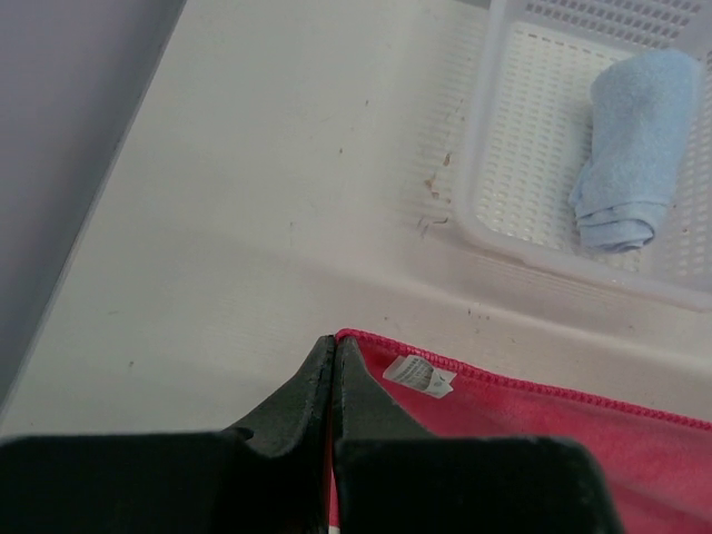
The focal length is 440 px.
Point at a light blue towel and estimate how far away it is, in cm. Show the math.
Position in the image: (646, 95)
Opposite edges: (614, 252), (654, 51)
Apparent span = sqrt((654 - 614)^2 + (252 - 51)^2) = 205 px
Physical span: about 18.0 cm
Depth = focal length * physical span / apparent span = 440 * 18.0 / 205 = 38.6 cm
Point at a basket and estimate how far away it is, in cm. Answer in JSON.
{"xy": [547, 47], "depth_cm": 47.7}
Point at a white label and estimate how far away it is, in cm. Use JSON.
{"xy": [412, 372], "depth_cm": 15.1}
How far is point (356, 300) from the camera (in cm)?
39.4
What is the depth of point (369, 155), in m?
0.430
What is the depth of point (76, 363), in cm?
36.1
